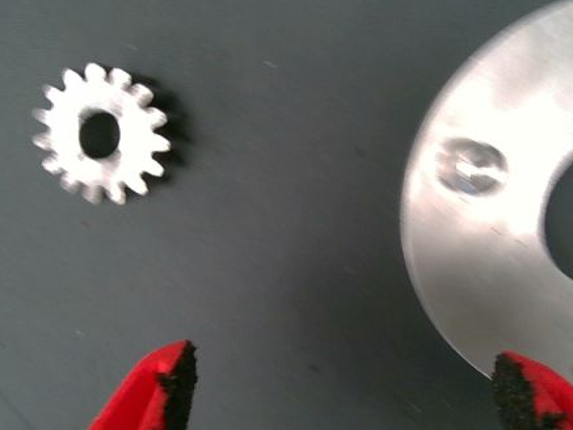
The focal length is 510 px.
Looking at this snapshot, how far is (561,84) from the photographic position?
0.15 m

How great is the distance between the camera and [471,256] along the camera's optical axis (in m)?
0.17

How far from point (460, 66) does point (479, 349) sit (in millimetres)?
94

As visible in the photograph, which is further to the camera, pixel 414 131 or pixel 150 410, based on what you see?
pixel 414 131

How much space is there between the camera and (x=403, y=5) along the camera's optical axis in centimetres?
16.3

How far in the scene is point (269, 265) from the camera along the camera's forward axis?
17.9 centimetres

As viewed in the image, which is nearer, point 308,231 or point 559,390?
point 559,390

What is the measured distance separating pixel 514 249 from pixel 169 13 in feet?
0.45

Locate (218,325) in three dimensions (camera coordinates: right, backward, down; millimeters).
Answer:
(-25, -185, 40)

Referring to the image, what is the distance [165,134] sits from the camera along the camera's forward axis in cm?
17.6

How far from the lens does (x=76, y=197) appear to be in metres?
0.18

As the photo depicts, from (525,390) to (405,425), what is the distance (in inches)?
4.35

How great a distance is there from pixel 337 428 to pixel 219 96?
12.7cm

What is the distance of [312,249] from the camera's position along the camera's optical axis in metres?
0.18

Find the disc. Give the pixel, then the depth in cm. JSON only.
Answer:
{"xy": [484, 261], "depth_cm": 16.5}

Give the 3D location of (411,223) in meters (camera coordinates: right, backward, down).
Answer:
(0.041, -0.166, 0.003)

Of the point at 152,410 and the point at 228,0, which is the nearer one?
the point at 152,410

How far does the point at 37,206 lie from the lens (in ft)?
0.60
